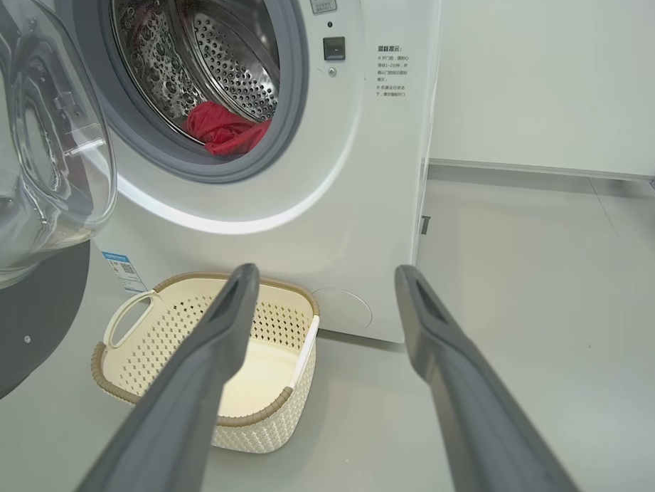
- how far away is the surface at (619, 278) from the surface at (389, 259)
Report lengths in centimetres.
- about 57 centimetres
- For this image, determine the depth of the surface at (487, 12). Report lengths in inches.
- about 31 inches
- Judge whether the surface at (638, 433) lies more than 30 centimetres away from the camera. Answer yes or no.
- yes
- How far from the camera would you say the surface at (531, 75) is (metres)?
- about 0.83 metres
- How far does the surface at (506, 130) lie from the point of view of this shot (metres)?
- about 0.92 metres
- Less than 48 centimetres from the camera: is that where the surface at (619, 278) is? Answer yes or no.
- no
